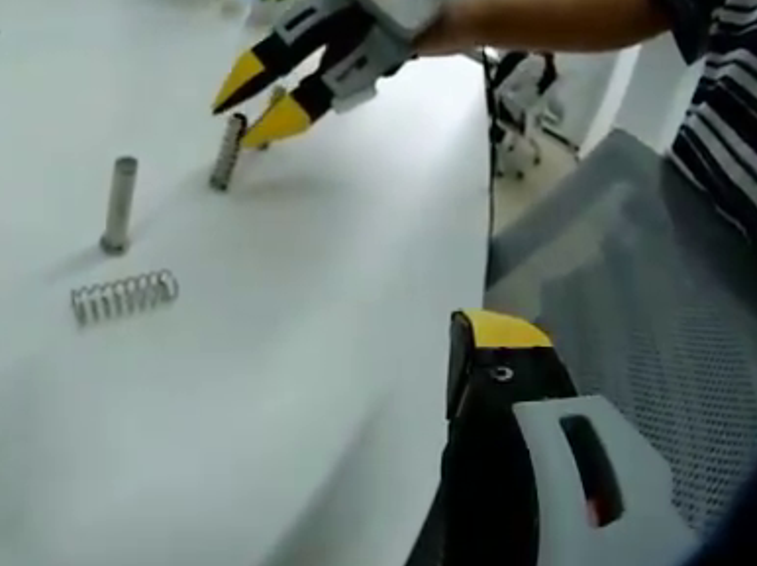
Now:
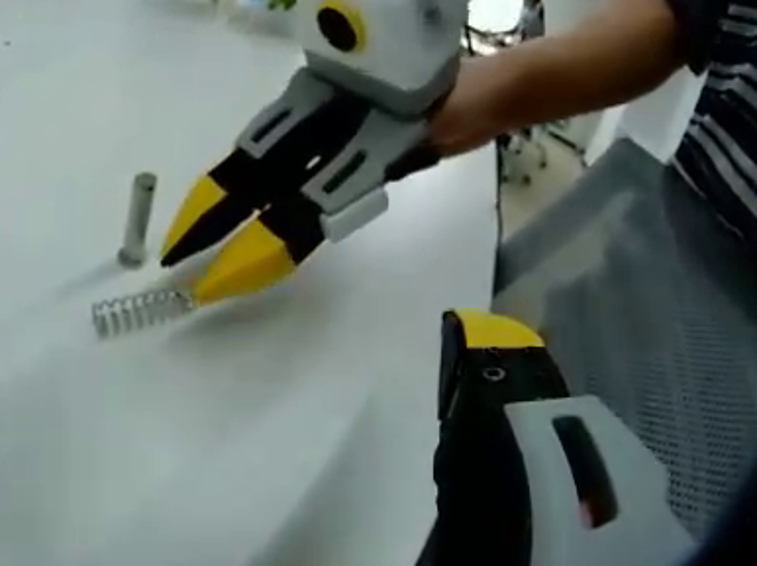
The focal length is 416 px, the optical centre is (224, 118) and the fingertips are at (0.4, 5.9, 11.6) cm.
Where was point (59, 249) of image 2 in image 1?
[43, 235]
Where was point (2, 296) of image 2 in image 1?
out of view
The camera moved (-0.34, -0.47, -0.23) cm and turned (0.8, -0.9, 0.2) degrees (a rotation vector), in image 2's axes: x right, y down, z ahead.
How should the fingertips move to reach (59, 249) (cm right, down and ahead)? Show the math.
Same point in image 1: (43, 235)
Lens distortion: too large to triangulate
Depth by eye ≈ 21.6 cm
Right of the camera ≈ -9.4 cm
Down from the camera ≈ 7.5 cm
From the fingertips = (right, down, depth) - fingertips = (-9.4, 7.5, 21.6) - (0.4, 5.9, 11.6) = (-9.8, 1.6, 10.0) cm
Between the fingers? no
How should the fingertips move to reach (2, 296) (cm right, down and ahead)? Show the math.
Same point in image 1: out of view, so can't triangulate
Depth by eye ≈ 17.3 cm
Right of the camera ≈ -11.1 cm
Down from the camera ≈ 8.9 cm
From the fingertips = (right, down, depth) - fingertips = (-11.1, 8.9, 17.3) - (0.4, 5.9, 11.6) = (-11.5, 3.0, 5.7) cm
Between the fingers? no
